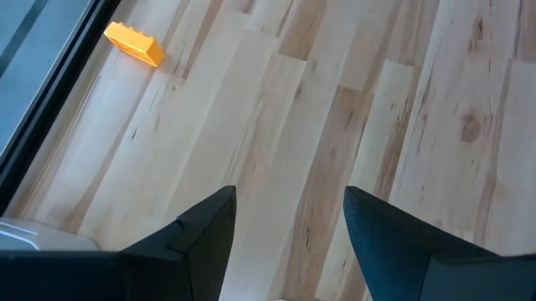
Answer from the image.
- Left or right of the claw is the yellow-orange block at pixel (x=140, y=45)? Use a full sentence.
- Relative to the gripper, the yellow-orange block at pixel (x=140, y=45) is on the left.
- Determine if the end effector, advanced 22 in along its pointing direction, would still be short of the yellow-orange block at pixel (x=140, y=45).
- nope
